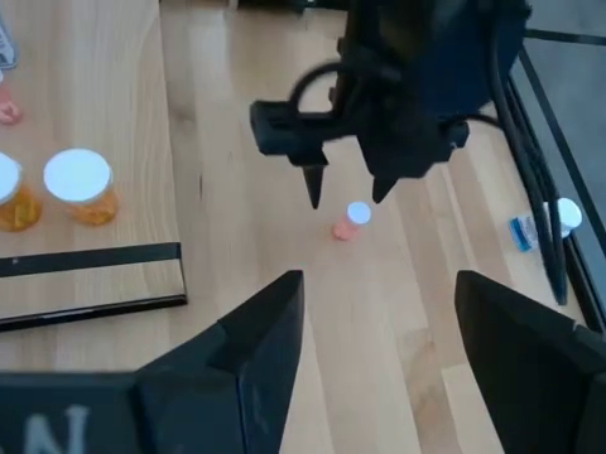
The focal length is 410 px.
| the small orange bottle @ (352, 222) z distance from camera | 432mm |
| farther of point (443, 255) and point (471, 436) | point (443, 255) |
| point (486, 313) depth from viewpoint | 83mm |
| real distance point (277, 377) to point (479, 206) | 538mm |
